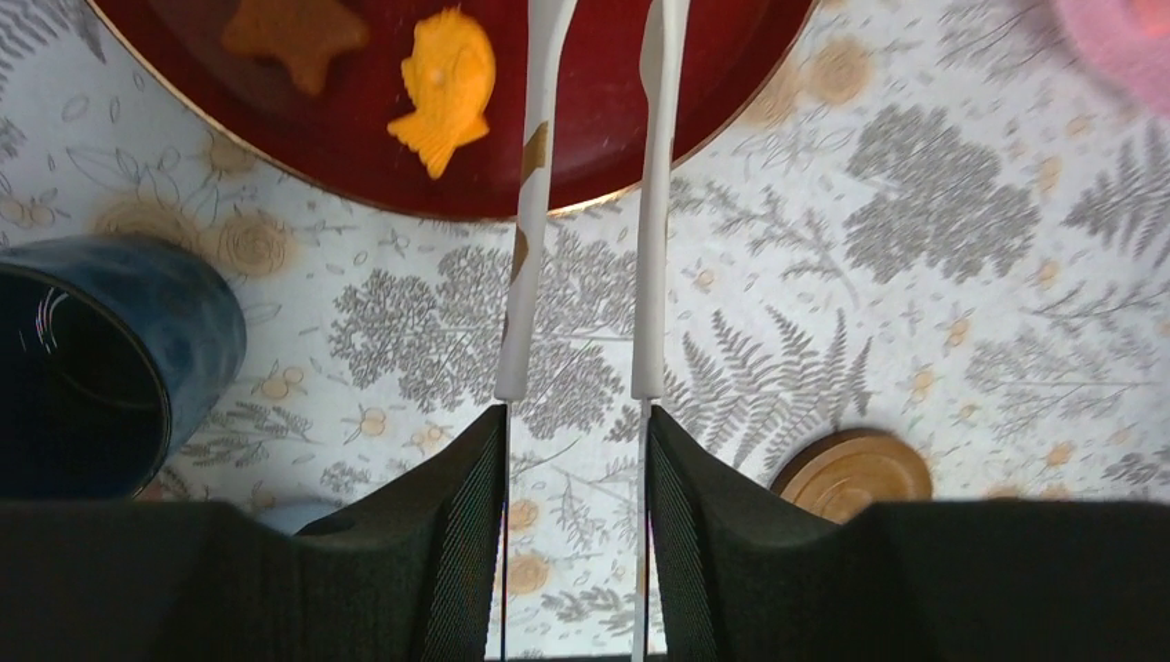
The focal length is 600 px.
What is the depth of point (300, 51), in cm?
22.1
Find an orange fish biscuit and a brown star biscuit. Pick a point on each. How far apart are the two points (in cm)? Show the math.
Orange fish biscuit: at (449, 68), depth ≈ 23.1 cm
Brown star biscuit: at (298, 33), depth ≈ 21.9 cm
Difference in the image plane ≈ 5.4 cm
Depth difference = 23.1 − 21.9 = 1.2 cm
Distance = √(difference in the image plane² + depth difference²) = √(5.4² + 1.2²) = 5.5 cm
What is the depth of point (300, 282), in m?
0.264
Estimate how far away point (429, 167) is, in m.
0.248
